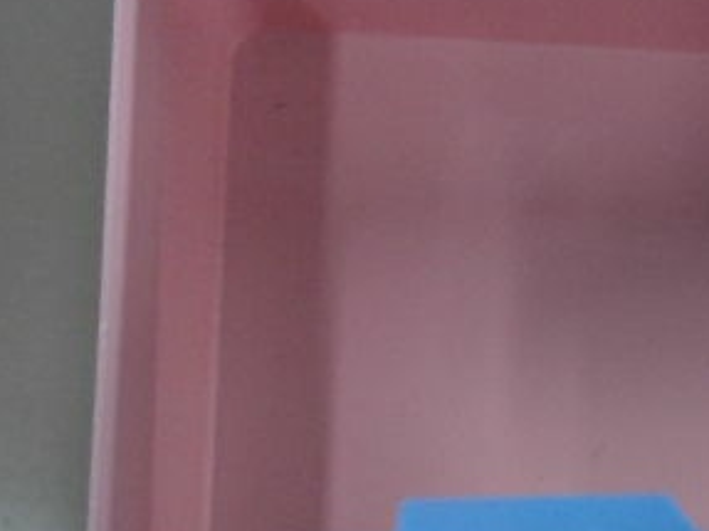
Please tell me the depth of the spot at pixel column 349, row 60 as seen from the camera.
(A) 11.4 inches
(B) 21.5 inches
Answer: (A) 11.4 inches
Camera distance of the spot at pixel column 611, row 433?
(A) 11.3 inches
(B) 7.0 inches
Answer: (A) 11.3 inches
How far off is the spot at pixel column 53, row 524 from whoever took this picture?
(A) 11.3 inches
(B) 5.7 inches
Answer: (A) 11.3 inches
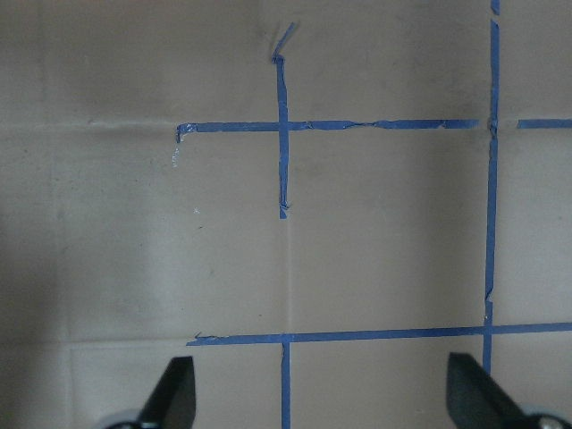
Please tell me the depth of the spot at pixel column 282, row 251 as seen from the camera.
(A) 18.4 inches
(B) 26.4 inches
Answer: (A) 18.4 inches
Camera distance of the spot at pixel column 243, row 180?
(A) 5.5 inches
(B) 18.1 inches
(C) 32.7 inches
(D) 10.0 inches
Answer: (B) 18.1 inches
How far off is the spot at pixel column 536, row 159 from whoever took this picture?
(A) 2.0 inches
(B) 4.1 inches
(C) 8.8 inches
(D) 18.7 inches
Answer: (D) 18.7 inches
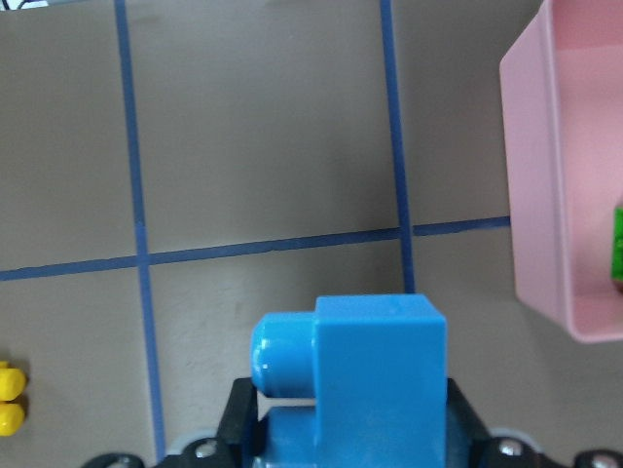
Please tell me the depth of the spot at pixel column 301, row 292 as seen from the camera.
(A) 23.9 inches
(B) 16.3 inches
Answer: (B) 16.3 inches
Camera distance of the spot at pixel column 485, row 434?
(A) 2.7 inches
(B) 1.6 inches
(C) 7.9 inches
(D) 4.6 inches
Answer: (D) 4.6 inches
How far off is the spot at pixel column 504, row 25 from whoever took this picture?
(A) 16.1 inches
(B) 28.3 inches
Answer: (A) 16.1 inches
